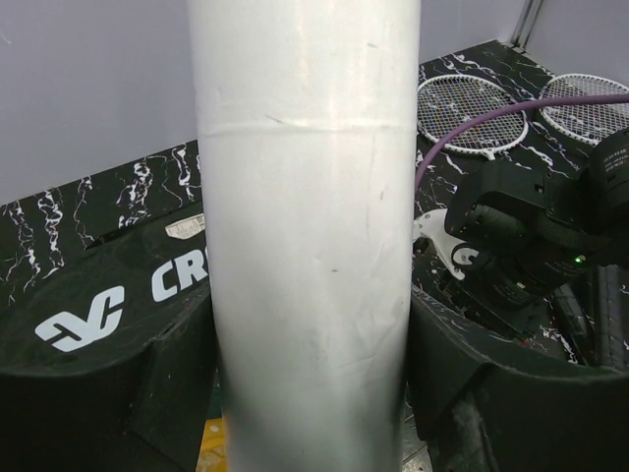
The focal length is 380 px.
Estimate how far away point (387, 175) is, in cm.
9.6
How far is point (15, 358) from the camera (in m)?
0.465
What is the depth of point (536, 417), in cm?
6.9
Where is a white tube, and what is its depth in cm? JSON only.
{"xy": [307, 83], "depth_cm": 8.5}
